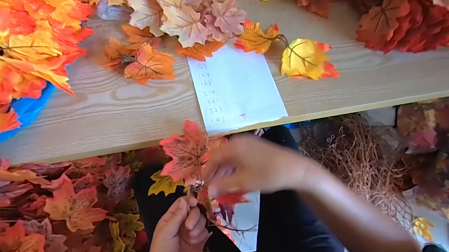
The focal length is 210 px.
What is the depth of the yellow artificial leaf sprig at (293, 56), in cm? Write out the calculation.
Endpoints: (239, 35), (339, 75)
True size ≈ 19.0 cm
Apparent size = √((339 - 239)² + (75 - 35)²) = 108 px
Distance from the camera = focal length × true size / apparent size = 210 × 19.0 / 108 = 36.9 cm
